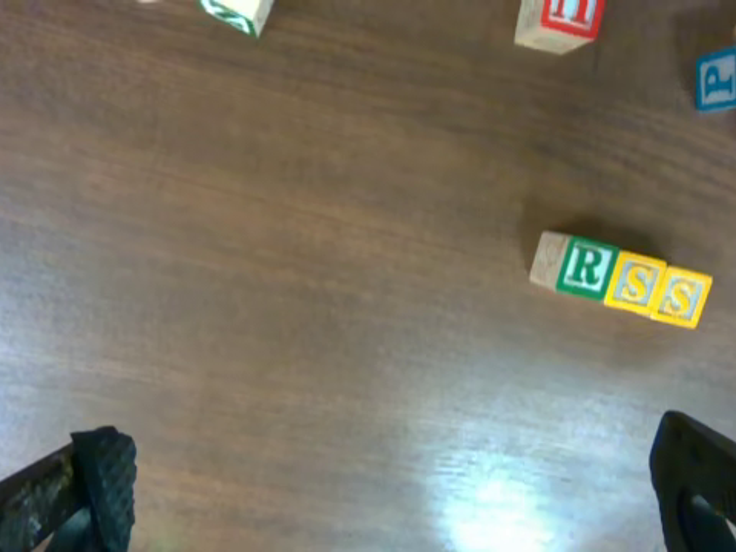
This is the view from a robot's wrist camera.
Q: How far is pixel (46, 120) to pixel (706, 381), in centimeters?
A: 41.0 centimeters.
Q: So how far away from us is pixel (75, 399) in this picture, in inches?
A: 10.6 inches.
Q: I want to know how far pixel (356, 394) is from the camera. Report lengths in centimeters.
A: 28.9 centimeters.
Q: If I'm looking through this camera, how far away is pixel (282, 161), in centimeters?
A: 26.0 centimeters.
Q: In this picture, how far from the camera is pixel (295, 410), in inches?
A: 11.3 inches.
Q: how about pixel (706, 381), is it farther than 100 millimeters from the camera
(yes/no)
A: Yes.
